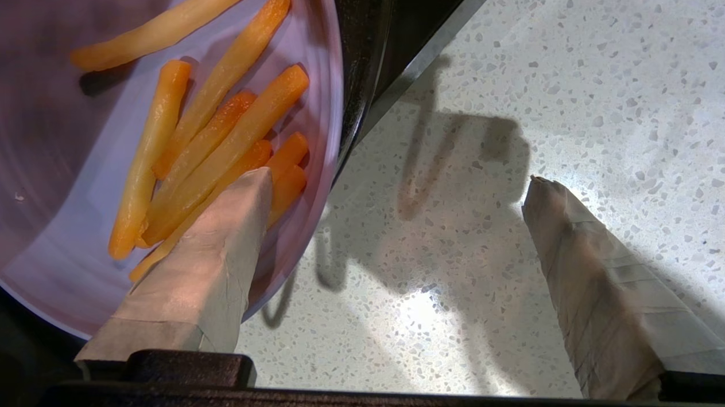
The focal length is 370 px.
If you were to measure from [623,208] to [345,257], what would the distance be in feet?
0.448

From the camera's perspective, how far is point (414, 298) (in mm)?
197

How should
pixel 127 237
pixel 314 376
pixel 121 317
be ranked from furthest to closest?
pixel 314 376 > pixel 127 237 > pixel 121 317

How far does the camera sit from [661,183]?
0.160 m

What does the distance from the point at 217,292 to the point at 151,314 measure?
13mm

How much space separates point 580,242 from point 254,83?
12.8 cm

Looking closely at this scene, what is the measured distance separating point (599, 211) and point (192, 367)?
6.98 inches

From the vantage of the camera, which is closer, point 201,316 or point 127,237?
point 201,316

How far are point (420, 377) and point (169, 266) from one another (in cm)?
16.8

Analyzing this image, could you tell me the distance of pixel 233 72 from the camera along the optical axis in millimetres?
146

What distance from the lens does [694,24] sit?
14.4cm

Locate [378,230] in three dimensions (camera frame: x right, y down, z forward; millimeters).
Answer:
(8, 14, 194)

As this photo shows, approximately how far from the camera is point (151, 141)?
154 mm

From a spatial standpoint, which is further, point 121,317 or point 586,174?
point 586,174

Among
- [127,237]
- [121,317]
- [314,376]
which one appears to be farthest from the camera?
[314,376]

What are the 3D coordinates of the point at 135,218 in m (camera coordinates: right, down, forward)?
(-0.098, 0.007, 0.159)

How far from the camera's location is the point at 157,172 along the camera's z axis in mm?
156

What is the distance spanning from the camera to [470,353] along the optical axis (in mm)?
195

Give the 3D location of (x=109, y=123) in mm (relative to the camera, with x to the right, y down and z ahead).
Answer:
(-122, -39, 177)

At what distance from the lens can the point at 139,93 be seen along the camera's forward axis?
0.172m

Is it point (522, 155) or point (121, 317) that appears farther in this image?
point (522, 155)

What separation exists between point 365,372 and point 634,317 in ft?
0.552

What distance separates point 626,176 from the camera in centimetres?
16.3
